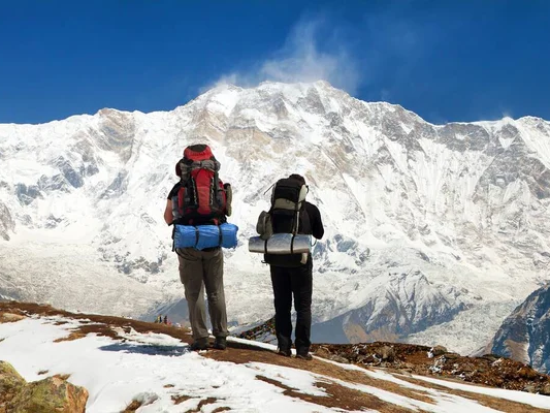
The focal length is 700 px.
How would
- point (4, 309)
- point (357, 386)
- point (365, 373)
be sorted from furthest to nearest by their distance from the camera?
point (4, 309) → point (365, 373) → point (357, 386)

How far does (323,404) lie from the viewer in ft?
37.4

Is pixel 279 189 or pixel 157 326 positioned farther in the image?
pixel 157 326

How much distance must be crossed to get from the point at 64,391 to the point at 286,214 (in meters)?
6.63

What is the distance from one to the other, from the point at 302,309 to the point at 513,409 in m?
5.18

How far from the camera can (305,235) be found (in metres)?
15.9

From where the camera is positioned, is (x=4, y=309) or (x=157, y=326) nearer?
(x=157, y=326)

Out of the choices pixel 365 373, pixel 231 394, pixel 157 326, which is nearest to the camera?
pixel 231 394

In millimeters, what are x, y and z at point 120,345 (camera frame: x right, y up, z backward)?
(-3541, -3176, -16177)

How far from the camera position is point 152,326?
67.2 feet

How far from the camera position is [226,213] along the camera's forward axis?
15600mm

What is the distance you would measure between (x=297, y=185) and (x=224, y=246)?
2.21m

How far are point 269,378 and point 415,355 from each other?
12.5 metres

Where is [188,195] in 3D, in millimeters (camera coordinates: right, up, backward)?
(-1886, 236, -15357)

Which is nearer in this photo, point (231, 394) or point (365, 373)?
point (231, 394)

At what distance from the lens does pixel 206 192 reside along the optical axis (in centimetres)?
1528

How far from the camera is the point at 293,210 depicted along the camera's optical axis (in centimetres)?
1621

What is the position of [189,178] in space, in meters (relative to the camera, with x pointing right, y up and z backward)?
(-1.86, 0.62, -15.35)

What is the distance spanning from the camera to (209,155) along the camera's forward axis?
15.8 meters

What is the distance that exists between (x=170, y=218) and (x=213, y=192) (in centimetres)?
121

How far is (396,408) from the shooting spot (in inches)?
489

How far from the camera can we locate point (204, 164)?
15327 mm

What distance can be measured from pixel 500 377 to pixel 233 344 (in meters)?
8.79
